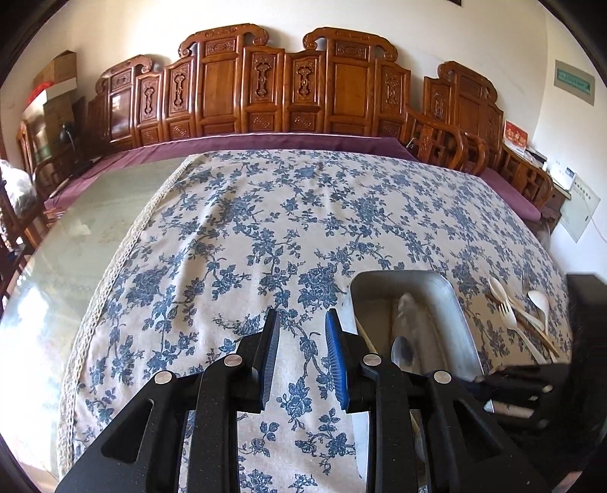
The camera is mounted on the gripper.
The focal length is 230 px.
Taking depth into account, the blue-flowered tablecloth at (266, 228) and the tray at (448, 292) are 26.7 centimetres apart.
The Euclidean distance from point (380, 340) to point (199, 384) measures 20.7 centimetres.
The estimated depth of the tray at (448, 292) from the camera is 22.1 centimetres.
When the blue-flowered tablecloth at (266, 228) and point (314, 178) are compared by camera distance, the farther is point (314, 178).
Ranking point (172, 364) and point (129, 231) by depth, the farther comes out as point (129, 231).
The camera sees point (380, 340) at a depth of 23.2 centimetres.
